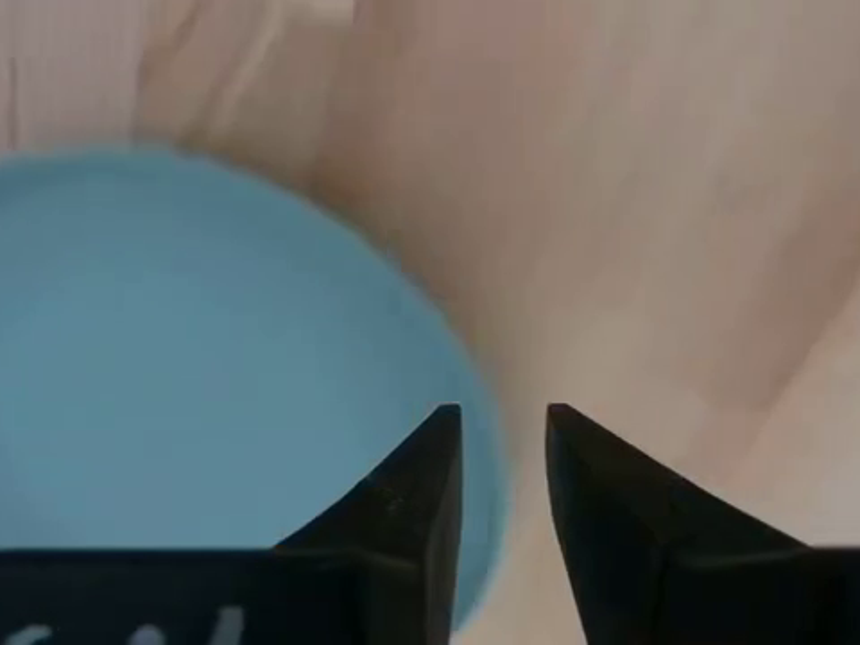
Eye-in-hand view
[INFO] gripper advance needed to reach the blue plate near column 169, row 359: 6.0cm
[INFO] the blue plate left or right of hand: left
